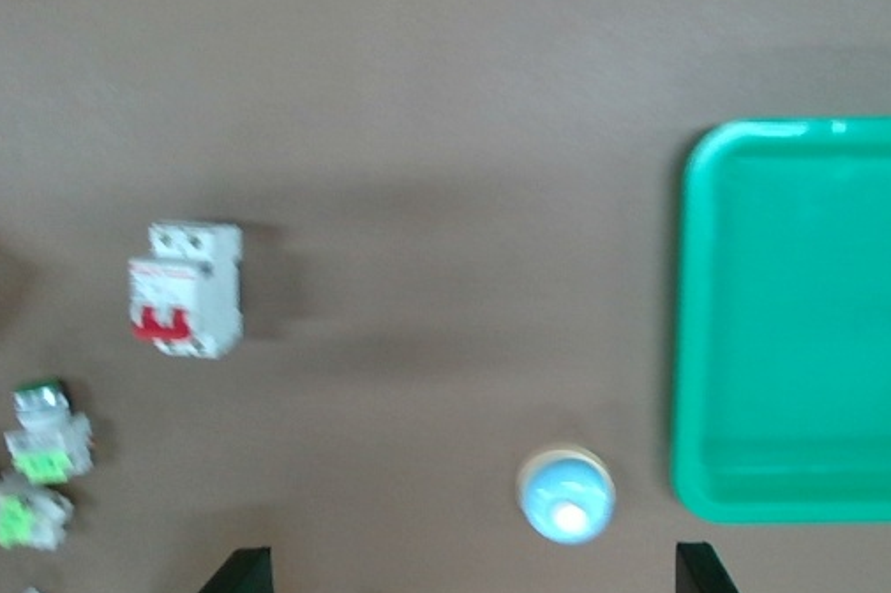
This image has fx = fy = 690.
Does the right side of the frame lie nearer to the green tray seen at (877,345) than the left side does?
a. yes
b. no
a
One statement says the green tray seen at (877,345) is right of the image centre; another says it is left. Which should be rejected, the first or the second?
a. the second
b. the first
a
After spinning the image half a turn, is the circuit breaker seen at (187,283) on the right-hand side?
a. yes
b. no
a
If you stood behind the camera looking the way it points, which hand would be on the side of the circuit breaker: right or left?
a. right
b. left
b
